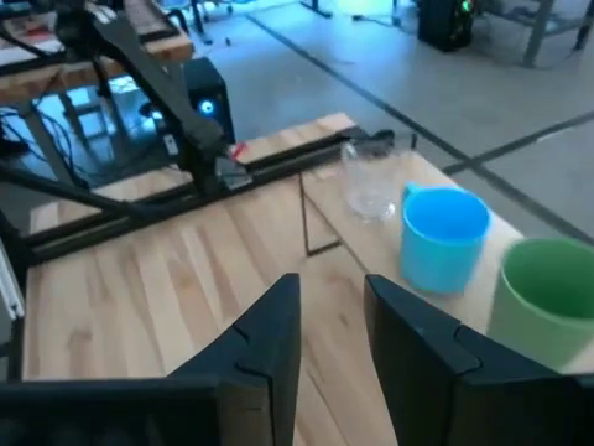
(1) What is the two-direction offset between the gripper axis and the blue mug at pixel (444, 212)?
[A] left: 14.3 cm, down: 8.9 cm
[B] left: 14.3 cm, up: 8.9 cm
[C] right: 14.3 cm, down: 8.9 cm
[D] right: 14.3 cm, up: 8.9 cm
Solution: [C]
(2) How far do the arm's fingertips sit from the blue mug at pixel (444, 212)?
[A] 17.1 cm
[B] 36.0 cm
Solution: [B]
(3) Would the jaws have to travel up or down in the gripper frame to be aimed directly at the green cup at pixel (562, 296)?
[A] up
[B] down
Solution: [B]
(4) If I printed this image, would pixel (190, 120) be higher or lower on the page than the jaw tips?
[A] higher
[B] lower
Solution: [A]
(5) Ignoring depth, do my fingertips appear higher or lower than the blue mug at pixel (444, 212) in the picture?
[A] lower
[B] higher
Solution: [A]
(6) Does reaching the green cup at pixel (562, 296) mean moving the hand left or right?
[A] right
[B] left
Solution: [A]
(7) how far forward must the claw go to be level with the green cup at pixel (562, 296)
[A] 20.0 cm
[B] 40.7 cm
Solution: [A]
